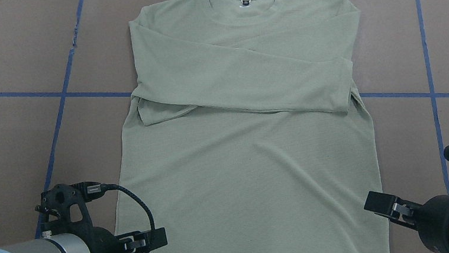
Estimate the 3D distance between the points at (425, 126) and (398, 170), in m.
0.117
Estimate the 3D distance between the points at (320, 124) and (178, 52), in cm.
35.6
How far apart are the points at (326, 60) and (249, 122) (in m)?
0.225
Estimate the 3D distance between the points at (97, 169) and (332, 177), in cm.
47.3
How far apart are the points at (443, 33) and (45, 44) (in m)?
0.913
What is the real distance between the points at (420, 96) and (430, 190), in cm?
20.8
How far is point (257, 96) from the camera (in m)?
0.886
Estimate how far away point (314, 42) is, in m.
0.941
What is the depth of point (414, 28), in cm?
97.2
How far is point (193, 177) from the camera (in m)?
0.832
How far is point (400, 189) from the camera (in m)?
0.827
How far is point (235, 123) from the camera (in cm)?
87.1
